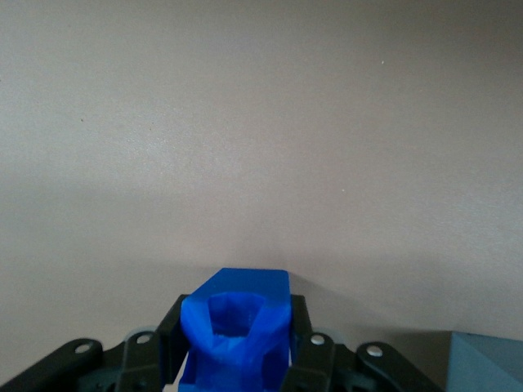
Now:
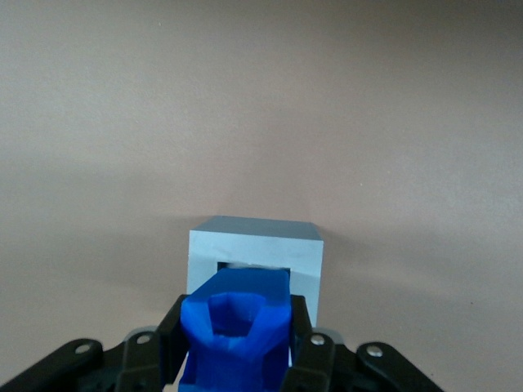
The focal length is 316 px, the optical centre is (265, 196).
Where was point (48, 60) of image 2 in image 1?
[228, 103]
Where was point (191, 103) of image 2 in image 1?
[425, 170]
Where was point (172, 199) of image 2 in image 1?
[391, 303]
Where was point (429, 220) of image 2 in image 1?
out of view
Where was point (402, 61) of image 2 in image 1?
out of view
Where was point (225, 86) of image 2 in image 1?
[474, 150]
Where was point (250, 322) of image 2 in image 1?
moved
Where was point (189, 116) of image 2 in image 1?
[421, 187]
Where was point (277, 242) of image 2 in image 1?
out of view
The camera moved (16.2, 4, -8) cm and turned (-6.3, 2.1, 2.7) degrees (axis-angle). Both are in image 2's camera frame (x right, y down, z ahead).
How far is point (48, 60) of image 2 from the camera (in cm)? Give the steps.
Same point in image 1: (228, 103)
Lens distortion: small
Without the rotation = (228, 103) rotated by (6.3, -2.1, -2.7) degrees = (209, 65)
Shift in x = 209 - 48 = 161 px
Pixels from centre = 209 - 265 = -56 px
Depth = (focal length · move right - pixels from centre · move ahead) / shift = (316 · 16.2 - (-56) · (-8)) / 161 = (5119.2 - 448) / 161 = 4671.2 / 161 = 29.0 cm
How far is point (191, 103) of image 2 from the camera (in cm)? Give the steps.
Same point in image 1: (425, 170)
Lens distortion: small
Without the rotation = (425, 170) rotated by (6.3, -2.1, -2.7) degrees = (411, 128)
Shift in x = 411 - 191 = 220 px
Pixels from centre = 411 - 265 = 146 px
Depth = (focal length · move right - pixels from centre · move ahead) / shift = (316 · 16.2 - 146 · (-8)) / 220 = (5119.2 - (-1168)) / 220 = 6287.2 / 220 = 28.6 cm
